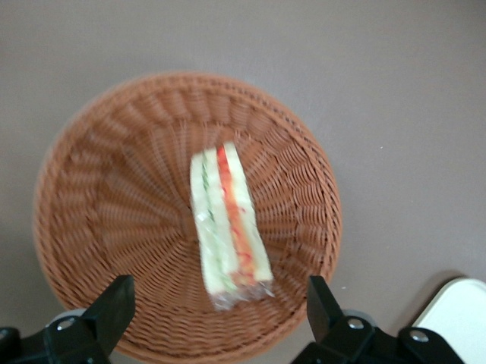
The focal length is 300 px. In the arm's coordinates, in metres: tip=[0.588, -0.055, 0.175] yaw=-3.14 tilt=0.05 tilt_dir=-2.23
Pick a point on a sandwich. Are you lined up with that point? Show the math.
Sandwich: at (228, 224)
Spot straight below the gripper: (226, 246)
Error right in the image ≈ 0.001 m
Error up in the image ≈ 0.013 m
Image right, in the arm's axes = (cos(yaw), sin(yaw)) = (cos(-3.14), sin(-3.14)) = (-1.000, -0.002)
Image up, in the arm's axes = (-sin(yaw), cos(yaw)) = (0.002, -1.000)
Move = error right × image right + error up × image up = 0.001 × (-1.000, -0.002) + 0.013 × (0.002, -1.000) = (-0.001, -0.013) m
Target = tip + move = (0.588, -0.055) + (-0.001, -0.013) = (0.587, -0.068) m
Length of the move = √((-0.001)² + (-0.013)²) = 0.013 m
Lined up (within 0.02 m)? 0.013 < 0.02, so yes
